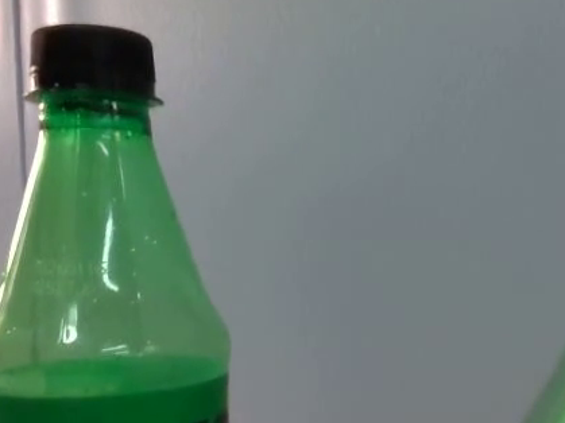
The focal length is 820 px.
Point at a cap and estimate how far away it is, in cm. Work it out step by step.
Pixel: (73, 57)
Edge pixels: (92, 87), (93, 25)
Apparent size = √((93 − 92)² + (87 − 25)²) = 62 px
True size ≈ 1.5 cm
Distance = focal length × true size / apparent size = 820 × 1.5 / 62 = 19.8 cm
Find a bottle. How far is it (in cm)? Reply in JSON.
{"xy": [100, 357], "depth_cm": 19.1}
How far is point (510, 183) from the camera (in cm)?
30.6
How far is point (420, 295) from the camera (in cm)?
33.4
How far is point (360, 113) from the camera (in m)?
0.342
